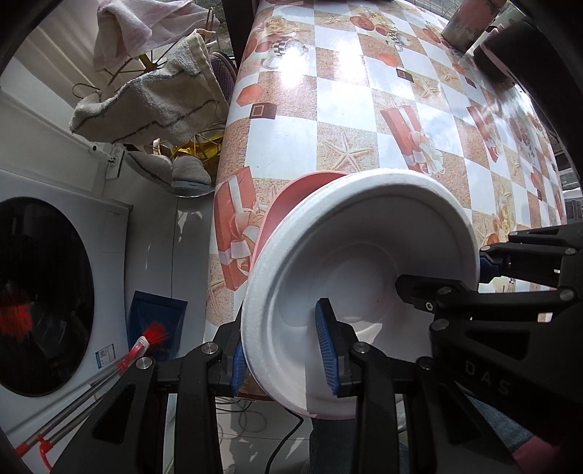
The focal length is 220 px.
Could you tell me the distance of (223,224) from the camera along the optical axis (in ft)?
0.598

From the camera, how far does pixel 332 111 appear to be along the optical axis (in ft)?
0.606

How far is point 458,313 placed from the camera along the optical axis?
72 millimetres

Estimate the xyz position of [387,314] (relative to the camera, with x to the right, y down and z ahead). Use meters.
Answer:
(0.065, 0.042, 0.130)

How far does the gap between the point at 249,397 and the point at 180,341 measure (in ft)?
2.158

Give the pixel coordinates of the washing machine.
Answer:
[44, 298]

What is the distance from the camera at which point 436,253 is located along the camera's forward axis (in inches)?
4.17

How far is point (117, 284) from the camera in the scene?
2.044 ft

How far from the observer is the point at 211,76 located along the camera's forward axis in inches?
10.15

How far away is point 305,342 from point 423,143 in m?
0.224

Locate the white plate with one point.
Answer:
[364, 255]

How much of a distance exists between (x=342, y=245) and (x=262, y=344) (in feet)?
0.228

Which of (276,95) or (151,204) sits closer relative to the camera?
(276,95)

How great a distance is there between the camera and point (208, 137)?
1.982 ft

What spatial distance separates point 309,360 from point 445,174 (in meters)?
0.225

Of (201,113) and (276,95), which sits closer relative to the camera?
(276,95)

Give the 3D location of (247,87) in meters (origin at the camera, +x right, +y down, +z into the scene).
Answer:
(-0.041, -0.165, 0.185)

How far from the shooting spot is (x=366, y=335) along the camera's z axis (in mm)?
129

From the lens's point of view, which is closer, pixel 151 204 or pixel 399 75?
pixel 399 75
